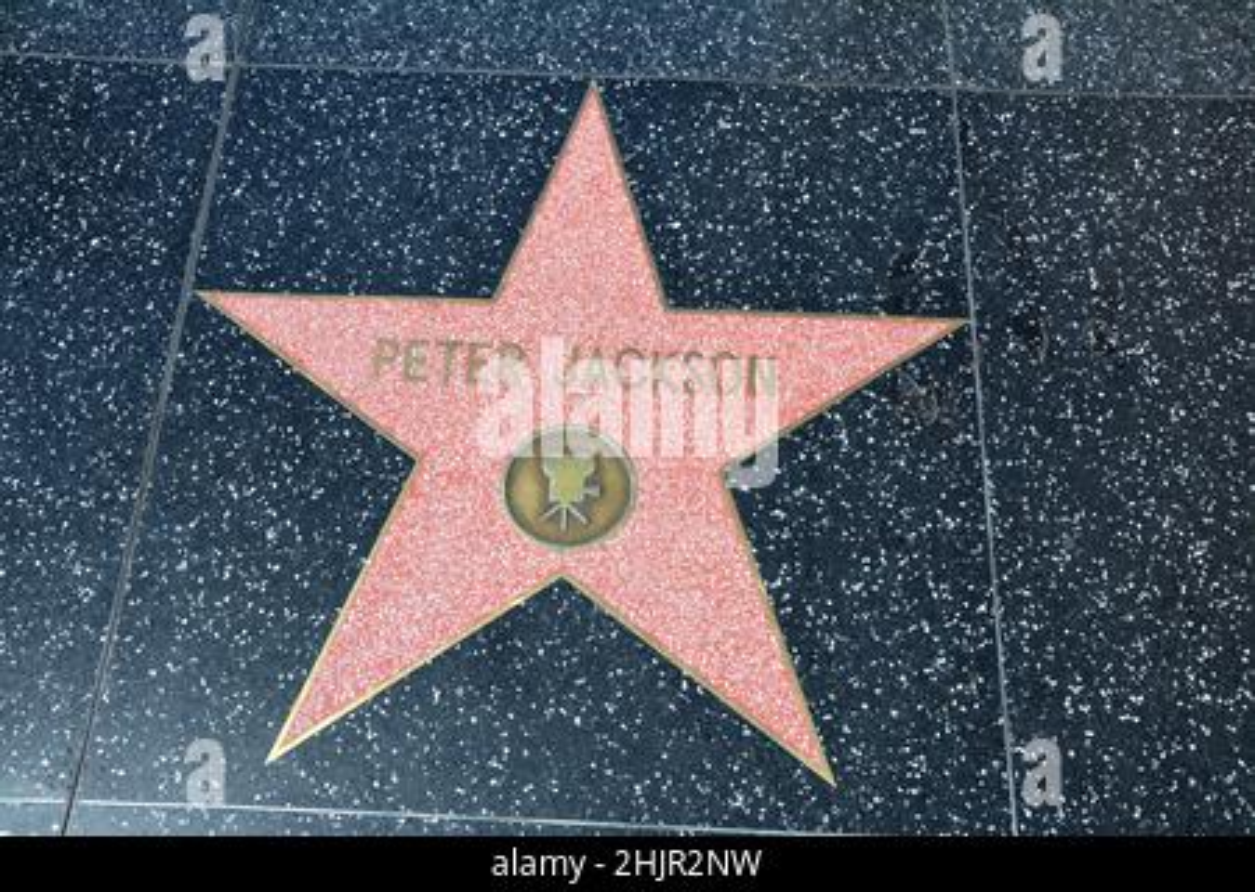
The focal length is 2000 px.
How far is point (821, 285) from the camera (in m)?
2.389
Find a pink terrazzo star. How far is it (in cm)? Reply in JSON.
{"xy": [461, 480], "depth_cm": 226.5}
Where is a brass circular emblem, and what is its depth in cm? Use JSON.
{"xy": [570, 486], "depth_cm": 226.1}
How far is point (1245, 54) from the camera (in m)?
2.562
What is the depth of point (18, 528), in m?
2.269
